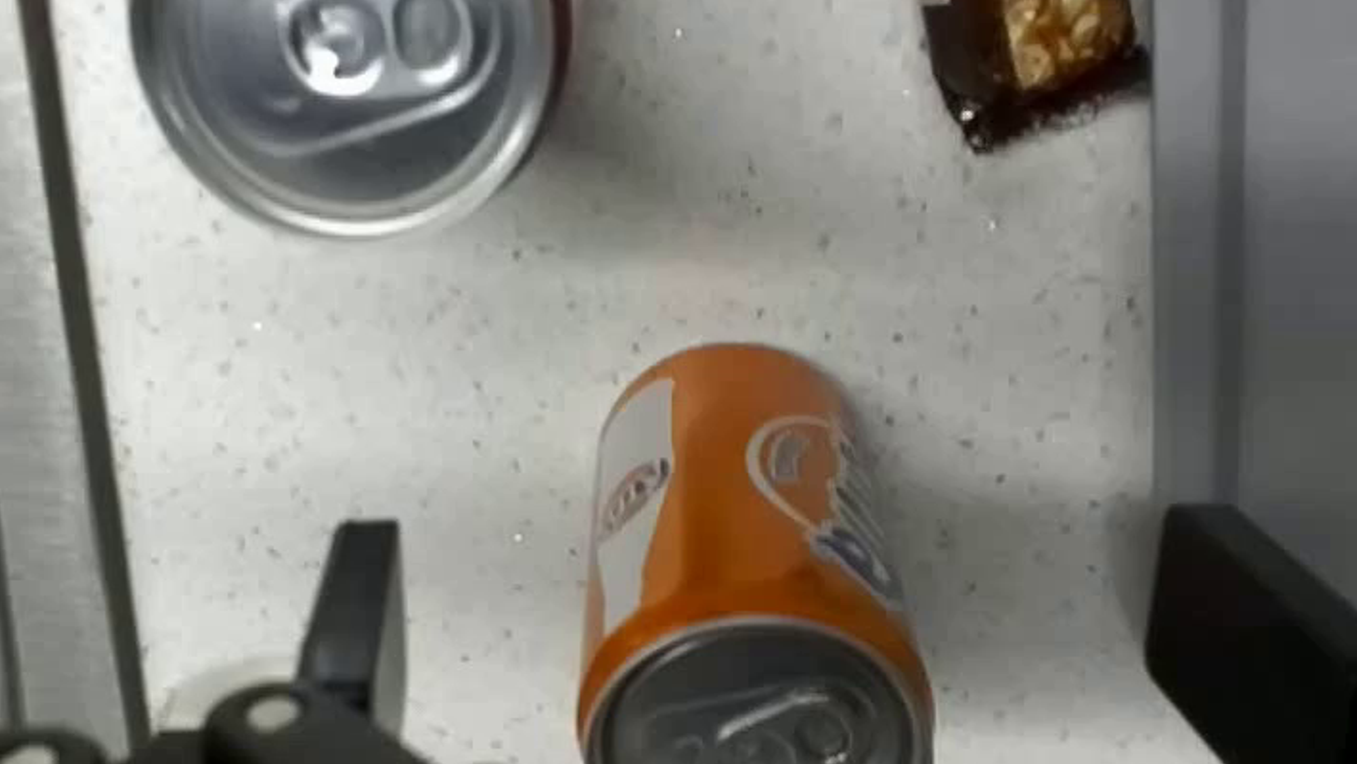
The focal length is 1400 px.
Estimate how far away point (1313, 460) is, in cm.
29.6
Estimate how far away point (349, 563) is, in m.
0.14
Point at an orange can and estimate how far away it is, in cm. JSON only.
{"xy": [753, 502], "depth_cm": 23.3}
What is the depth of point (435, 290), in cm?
30.0
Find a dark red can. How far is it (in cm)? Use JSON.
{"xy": [351, 14], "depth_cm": 17.4}
